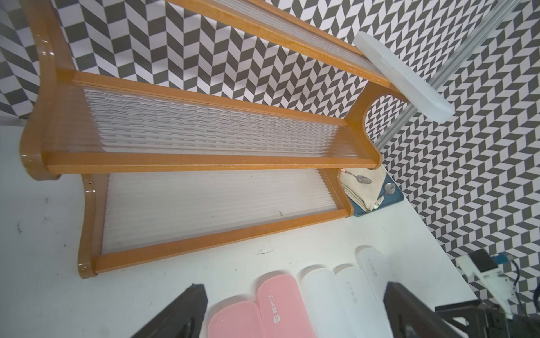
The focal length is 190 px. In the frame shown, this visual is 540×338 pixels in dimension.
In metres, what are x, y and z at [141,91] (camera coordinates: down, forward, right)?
(-0.113, 0.254, -0.195)

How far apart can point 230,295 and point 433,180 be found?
2.515ft

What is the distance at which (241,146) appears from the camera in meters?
0.276

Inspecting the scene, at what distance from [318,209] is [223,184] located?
0.234 metres

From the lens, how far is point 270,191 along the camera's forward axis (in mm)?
446

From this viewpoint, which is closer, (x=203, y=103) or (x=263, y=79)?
(x=203, y=103)

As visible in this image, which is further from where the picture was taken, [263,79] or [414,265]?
[414,265]

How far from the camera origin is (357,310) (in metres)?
0.372

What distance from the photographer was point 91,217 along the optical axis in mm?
252

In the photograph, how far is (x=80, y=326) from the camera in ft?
0.733

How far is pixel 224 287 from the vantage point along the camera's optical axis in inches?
12.03

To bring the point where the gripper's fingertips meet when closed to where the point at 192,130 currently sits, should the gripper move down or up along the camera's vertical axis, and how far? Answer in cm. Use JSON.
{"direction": "up", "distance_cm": 11.3}

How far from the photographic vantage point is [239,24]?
0.548ft

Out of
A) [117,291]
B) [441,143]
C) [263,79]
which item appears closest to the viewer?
[117,291]

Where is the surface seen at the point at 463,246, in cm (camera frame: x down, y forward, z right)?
(20.6, 63.9, 59.9)

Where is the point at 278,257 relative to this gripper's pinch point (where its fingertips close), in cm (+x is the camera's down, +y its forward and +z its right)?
(9.1, 27.9, -1.5)

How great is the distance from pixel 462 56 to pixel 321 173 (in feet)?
1.888

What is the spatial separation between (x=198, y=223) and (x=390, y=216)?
556mm

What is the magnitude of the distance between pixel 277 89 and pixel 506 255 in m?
0.794

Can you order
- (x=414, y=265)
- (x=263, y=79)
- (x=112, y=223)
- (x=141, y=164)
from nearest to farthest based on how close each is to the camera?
(x=141, y=164), (x=112, y=223), (x=263, y=79), (x=414, y=265)

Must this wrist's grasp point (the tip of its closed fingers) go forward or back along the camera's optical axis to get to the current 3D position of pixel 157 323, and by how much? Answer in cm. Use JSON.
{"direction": "back", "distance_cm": 2.7}

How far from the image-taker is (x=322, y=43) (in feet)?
0.839

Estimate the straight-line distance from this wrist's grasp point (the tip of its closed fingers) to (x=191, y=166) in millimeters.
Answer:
182

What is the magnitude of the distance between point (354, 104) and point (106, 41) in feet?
1.583

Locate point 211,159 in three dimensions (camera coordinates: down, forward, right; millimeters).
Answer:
(-24, 239, -94)

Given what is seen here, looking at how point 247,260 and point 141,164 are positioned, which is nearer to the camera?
point 141,164

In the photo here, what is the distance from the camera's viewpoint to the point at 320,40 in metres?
0.263
